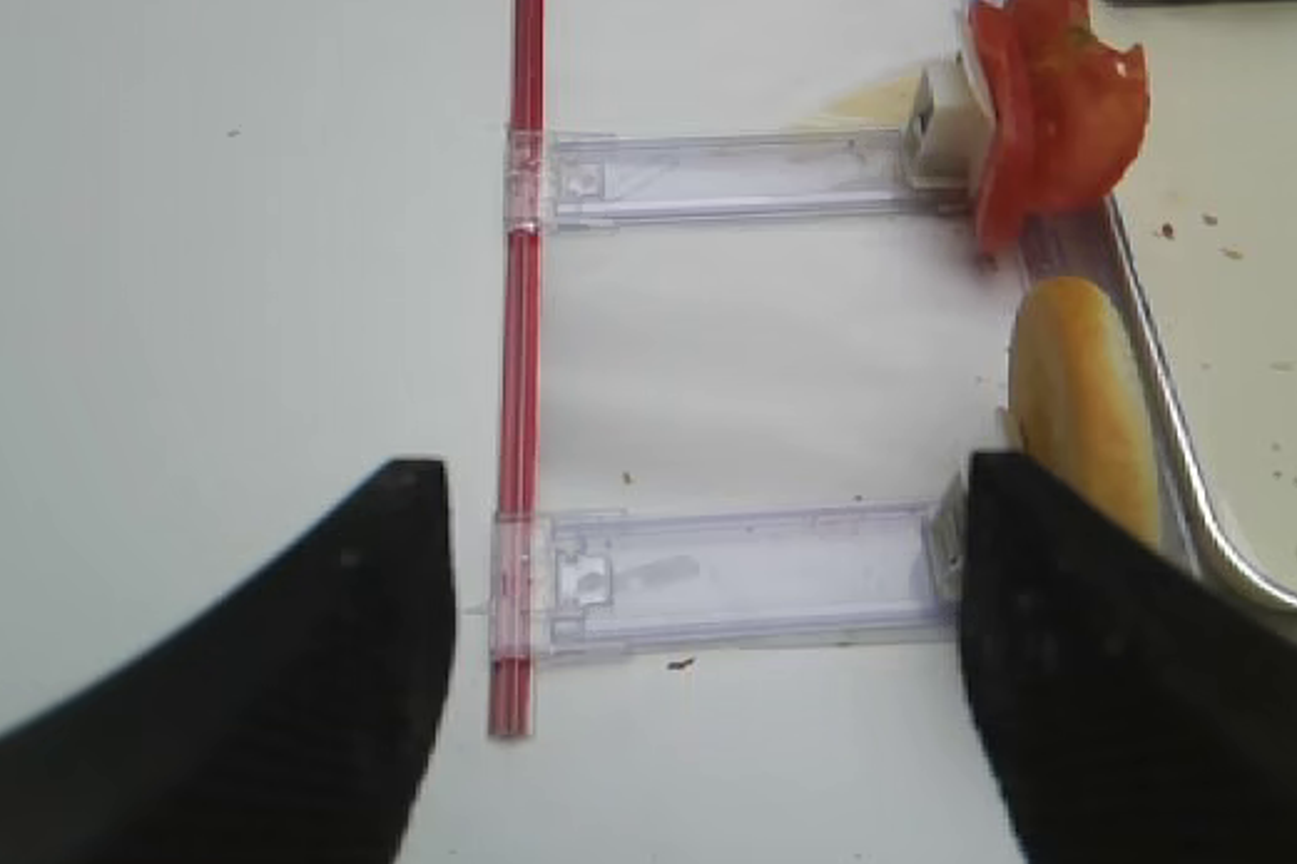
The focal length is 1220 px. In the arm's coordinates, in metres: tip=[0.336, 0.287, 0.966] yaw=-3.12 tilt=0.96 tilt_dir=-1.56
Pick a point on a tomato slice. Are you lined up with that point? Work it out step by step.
Tomato slice: at (1011, 155)
Where the gripper would land if lowered straight down: (684, 856)
Gap right in the image ≈ 0.093 m
Gap up in the image ≈ 0.174 m
Image right, in the arm's axes = (cos(yaw), sin(yaw)) = (cos(-3.12), sin(-3.12)) = (-1.000, -0.022)
Image up, in the arm's axes = (-sin(yaw), cos(yaw)) = (0.022, -1.000)
Move = gap right × image right + gap up × image up = 0.093 × (-1.000, -0.022) + 0.174 × (0.022, -1.000) = (-0.089, -0.176) m
Target = tip + move = (0.336, 0.287) + (-0.089, -0.176) = (0.247, 0.111) m
Distance to move = √((-0.089)² + (-0.176)²) = 0.197 m
Lined up (within 0.02 m)? 0.197 ≥ 0.02, so no
